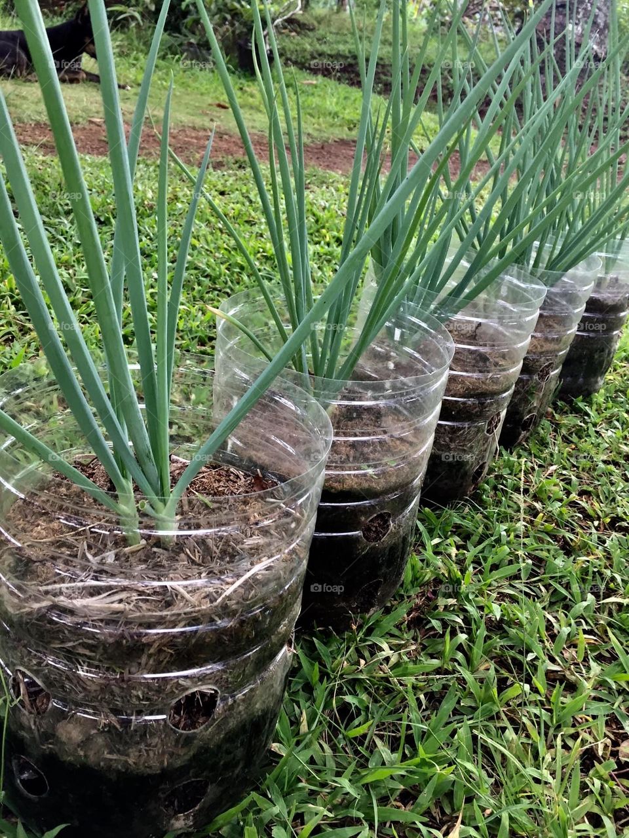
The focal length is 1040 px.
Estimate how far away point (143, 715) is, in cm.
58.5
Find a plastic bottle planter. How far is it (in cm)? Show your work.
Position in the image: (362, 457)
Endpoints: (369, 611), (374, 342)
Size in the image = √((374 − 369)² + (611 − 342)²) = 269 px
Physical size ≈ 18.0 cm
Distance from the camera = focal length × physical size ÷ size in the image = 1040 × 18.0 ÷ 269 = 69.6 cm
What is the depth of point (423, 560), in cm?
78.7
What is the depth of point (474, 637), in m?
0.741
